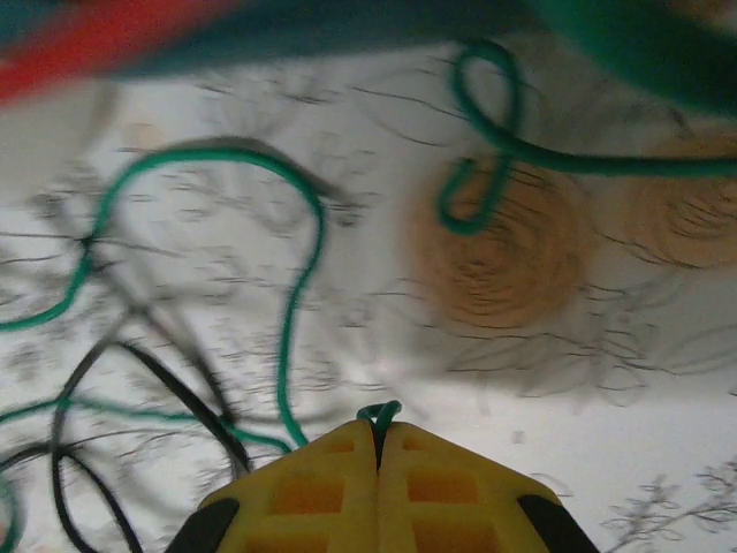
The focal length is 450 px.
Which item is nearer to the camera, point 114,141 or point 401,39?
point 401,39

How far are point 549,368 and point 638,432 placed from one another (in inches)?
0.95

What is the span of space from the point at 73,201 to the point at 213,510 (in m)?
0.10

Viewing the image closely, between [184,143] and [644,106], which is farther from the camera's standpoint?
[184,143]

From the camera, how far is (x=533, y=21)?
8.3 centimetres

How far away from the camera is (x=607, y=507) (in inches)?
4.18

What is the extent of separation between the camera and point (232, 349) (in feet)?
0.41

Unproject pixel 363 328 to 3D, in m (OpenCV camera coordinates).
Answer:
(-0.002, 0.013, 0.111)

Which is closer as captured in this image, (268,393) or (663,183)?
(663,183)

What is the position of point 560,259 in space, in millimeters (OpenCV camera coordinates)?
(39, -3, 94)

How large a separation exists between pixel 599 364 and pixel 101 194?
0.435 ft

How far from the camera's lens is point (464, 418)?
0.11m

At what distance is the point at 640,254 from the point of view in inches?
3.51

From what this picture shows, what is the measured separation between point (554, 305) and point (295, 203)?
0.06 meters

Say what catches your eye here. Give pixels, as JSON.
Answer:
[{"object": "green cable", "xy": [319, 225]}]

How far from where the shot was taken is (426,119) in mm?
93

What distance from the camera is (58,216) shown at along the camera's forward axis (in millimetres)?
128

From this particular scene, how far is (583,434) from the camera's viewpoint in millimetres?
103
